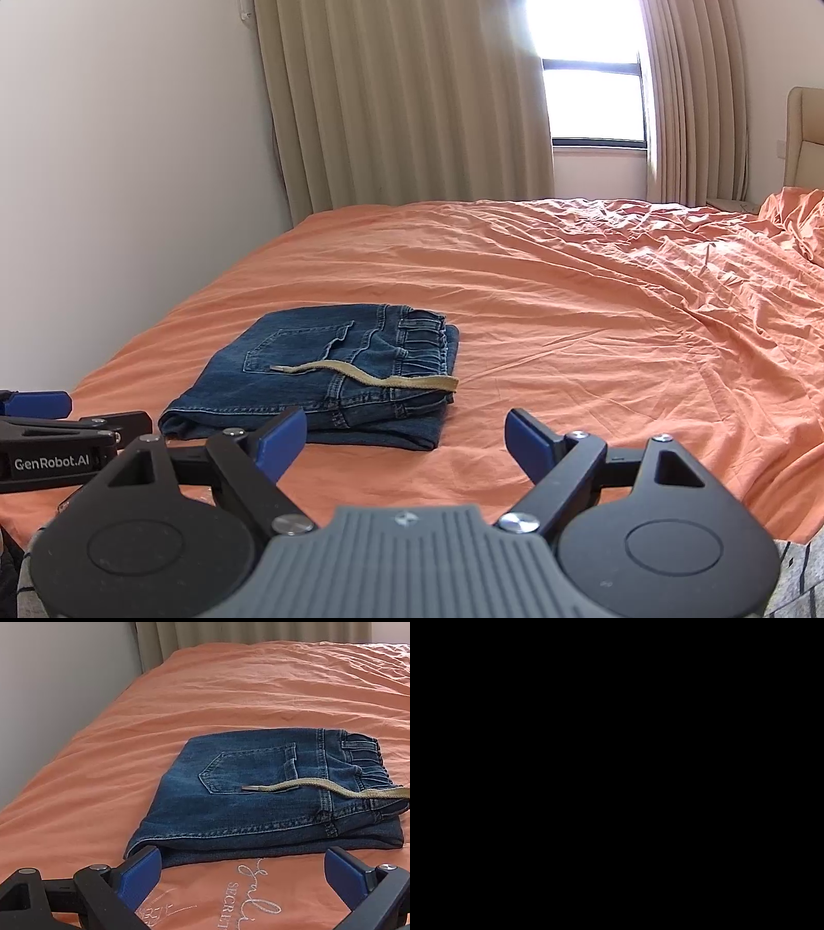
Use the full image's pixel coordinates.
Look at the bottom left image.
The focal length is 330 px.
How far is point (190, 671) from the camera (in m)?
0.971
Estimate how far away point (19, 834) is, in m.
0.413
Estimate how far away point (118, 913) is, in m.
0.072
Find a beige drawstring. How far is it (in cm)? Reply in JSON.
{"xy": [329, 787], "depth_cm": 38.2}
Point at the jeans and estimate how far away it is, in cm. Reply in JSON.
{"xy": [268, 795], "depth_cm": 39.1}
